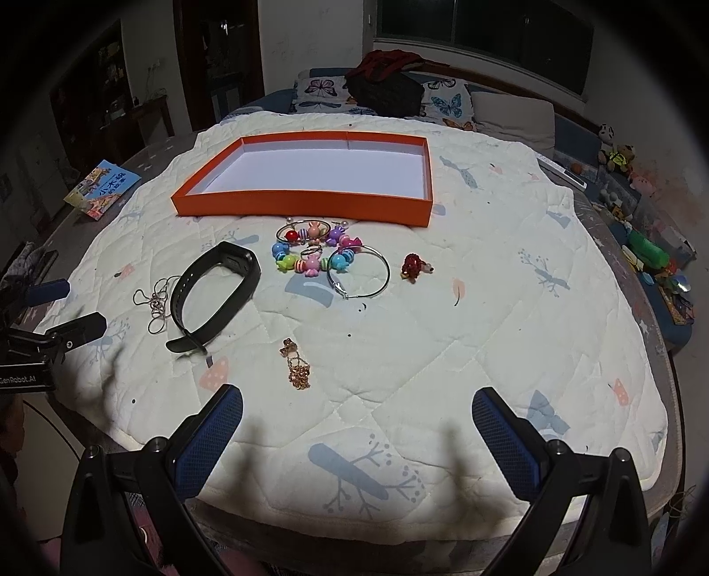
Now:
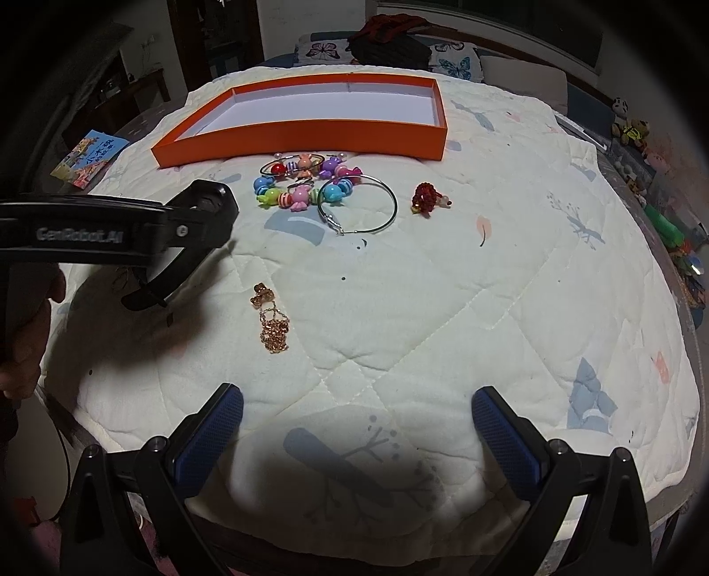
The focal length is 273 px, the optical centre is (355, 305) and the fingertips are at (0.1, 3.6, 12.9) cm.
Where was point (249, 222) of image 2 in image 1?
[272, 284]
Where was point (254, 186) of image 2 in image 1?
[272, 250]
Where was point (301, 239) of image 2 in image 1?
[316, 302]
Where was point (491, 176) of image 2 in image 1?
[469, 239]
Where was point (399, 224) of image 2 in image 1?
[390, 289]
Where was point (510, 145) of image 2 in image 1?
[490, 204]
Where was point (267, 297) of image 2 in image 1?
[292, 348]
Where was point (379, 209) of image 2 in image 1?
[376, 275]
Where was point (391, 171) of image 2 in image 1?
[385, 240]
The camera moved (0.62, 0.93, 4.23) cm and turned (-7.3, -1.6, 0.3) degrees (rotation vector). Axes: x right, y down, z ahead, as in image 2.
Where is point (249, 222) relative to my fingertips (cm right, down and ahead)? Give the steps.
Match in image 1: (272, 284)
Lens distortion: too large to triangulate
Depth ≈ 14.6 cm
Right of the camera ≈ -6.2 cm
Down from the camera ≈ -4.9 cm
Offset = (right, down, depth) − fingertips = (-6.2, -4.9, 14.6) − (0.1, 3.6, 12.9) = (-6.3, -8.5, 1.7) cm
Would closing now pinch that exact spot? no
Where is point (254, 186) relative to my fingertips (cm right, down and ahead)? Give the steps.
Match in image 1: (272, 250)
Lens distortion: too large to triangulate
Depth ≈ 15.8 cm
Right of the camera ≈ -6.6 cm
Down from the camera ≈ -7.8 cm
Offset = (right, down, depth) − fingertips = (-6.6, -7.8, 15.8) − (0.1, 3.6, 12.9) = (-6.7, -11.4, 2.9) cm
Would closing now pinch that exact spot? no
